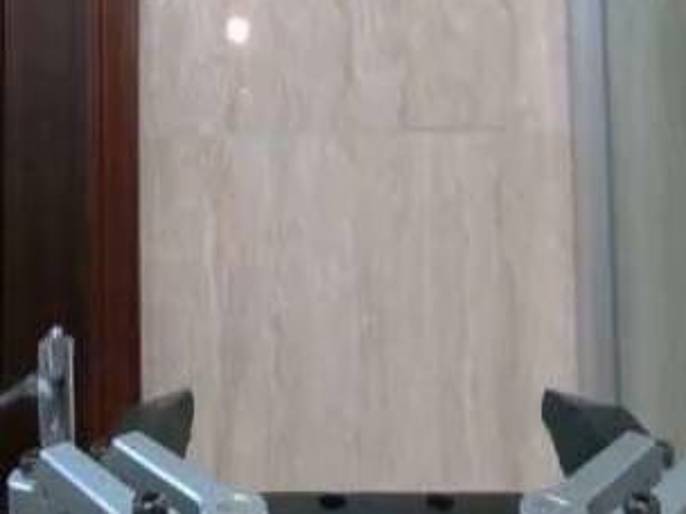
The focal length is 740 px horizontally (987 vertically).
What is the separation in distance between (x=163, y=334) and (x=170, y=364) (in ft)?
0.084

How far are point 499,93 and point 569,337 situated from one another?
0.229 m

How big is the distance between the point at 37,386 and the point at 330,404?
353 millimetres

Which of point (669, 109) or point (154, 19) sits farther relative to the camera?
point (154, 19)

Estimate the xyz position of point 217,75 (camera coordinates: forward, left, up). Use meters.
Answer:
(0.824, 0.142, 0.157)

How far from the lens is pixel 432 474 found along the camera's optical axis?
0.853m

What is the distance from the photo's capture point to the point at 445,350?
85.3cm

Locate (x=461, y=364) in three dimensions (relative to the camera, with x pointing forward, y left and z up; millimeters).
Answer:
(855, -136, -89)

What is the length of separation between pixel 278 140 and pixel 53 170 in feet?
0.950

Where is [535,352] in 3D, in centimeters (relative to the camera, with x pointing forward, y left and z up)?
(86.5, -22.4, -8.1)

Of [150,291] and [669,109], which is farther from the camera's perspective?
[150,291]

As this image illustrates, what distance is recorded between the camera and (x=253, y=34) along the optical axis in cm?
82.8

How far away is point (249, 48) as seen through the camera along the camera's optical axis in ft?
2.715

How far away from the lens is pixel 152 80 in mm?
816

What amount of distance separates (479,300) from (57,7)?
58.0cm

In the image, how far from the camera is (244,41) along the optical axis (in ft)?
2.713

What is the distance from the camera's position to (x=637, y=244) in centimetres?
78.0

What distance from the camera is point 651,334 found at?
758 millimetres

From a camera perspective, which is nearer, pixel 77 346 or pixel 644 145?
pixel 644 145

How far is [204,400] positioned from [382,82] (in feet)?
1.107

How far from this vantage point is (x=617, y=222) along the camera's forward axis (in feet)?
2.697
